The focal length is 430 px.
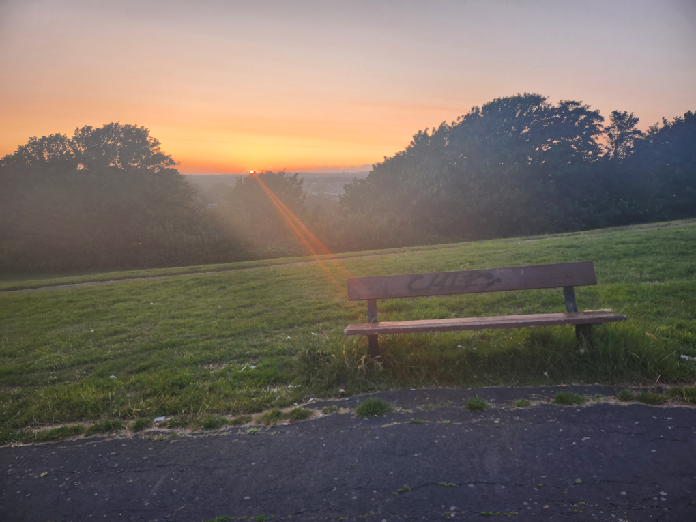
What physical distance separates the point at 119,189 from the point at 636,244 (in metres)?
34.2

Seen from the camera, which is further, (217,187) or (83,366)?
(217,187)

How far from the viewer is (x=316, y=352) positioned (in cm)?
481

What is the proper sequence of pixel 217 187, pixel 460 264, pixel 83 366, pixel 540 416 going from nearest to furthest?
pixel 540 416
pixel 83 366
pixel 460 264
pixel 217 187

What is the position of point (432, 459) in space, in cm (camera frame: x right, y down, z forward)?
(59, 140, 305)

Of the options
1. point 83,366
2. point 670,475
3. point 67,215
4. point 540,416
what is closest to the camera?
point 670,475

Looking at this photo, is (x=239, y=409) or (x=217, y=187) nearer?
(x=239, y=409)

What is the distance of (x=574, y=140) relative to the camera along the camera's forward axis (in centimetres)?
3825

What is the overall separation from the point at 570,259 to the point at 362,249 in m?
17.8

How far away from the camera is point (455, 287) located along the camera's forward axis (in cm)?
469

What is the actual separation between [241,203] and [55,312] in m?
35.7

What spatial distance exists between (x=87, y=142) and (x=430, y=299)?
4000cm

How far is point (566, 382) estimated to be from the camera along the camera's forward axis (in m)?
4.09

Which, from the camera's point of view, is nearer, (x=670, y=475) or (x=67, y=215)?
(x=670, y=475)

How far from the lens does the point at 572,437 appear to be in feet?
10.4

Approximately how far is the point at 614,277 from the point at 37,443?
875cm

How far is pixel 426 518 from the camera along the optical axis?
8.12 ft

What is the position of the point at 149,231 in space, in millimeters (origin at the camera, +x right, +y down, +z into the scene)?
(-13511, -2000, 29578)

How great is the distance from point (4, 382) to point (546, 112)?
4092cm

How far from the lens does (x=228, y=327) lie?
7.20 meters

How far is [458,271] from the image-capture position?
469 cm

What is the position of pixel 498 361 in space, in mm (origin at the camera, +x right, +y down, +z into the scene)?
(1556, 1037, 4488)

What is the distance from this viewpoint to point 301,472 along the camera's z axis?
120 inches
